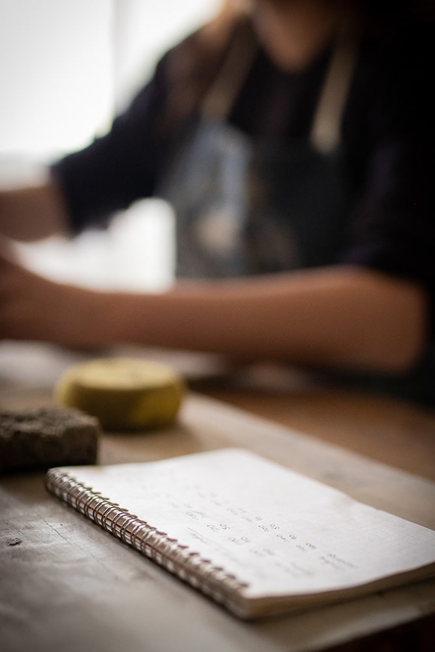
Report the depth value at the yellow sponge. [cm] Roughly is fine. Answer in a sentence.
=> The distance from the camera to the yellow sponge comes out to 64 centimeters.
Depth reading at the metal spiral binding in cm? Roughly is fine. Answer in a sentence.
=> The metal spiral binding appears at a camera distance of 49 centimeters.
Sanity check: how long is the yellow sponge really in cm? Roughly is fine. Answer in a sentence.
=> The longest measurement of the yellow sponge is around 9 centimeters.
